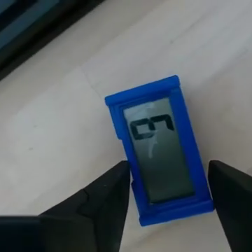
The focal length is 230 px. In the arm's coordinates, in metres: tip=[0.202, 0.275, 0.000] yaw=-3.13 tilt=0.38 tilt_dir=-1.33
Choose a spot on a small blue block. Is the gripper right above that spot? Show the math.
Small blue block: pixel (159, 150)
Spot straight below the gripper: (168, 167)
Error right in the image: about -0.004 m
Error up in the image: about 0.009 m
Image right, in the arm's axes = (cos(yaw), sin(yaw)) = (cos(-3.13), sin(-3.13)) = (-1.000, -0.012)
Image up, in the arm's axes = (-sin(yaw), cos(yaw)) = (0.012, -1.000)
Move = error right * image right + error up * image up = -0.004 * (-1.000, -0.012) + 0.009 * (0.012, -1.000) = (0.004, -0.009) m
Target = tip + move = (0.202, 0.275) + (0.004, -0.009) = (0.206, 0.266) m
Length of the move = sqrt(0.004^2 + (-0.009)^2) = 0.010 m
Lined up (within 0.02 m)? 0.010 < 0.02, so yes
